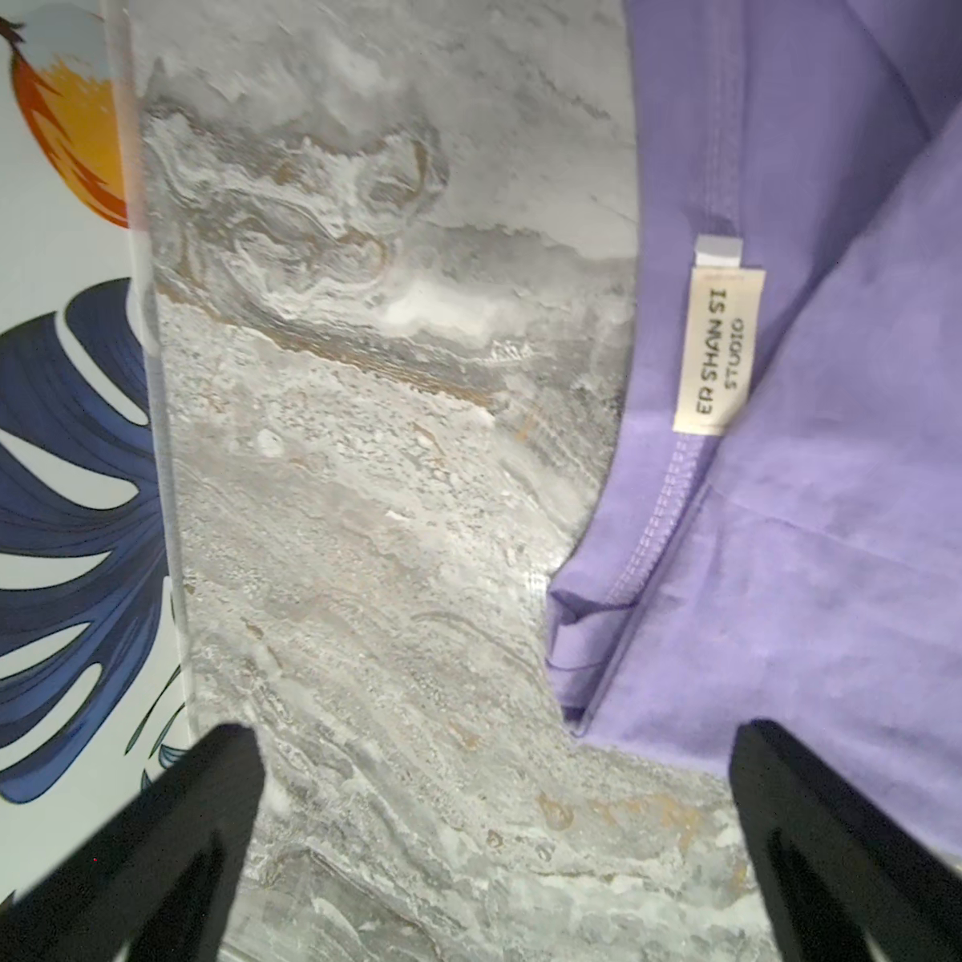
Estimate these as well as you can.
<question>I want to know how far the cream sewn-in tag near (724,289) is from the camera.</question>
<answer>Depth: 5.3 inches.</answer>
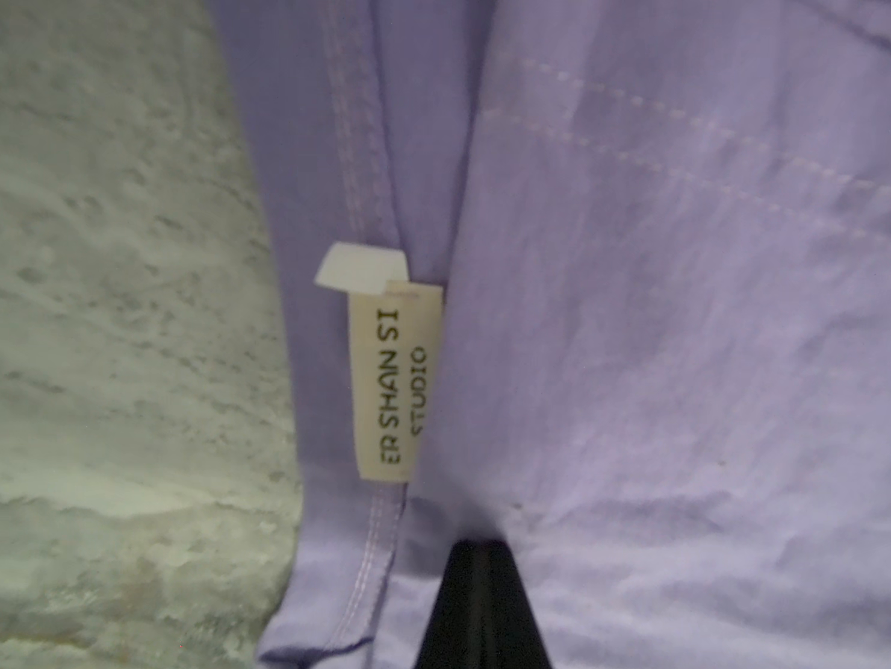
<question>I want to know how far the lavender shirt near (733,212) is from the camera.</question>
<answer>Depth: 2.6 inches.</answer>
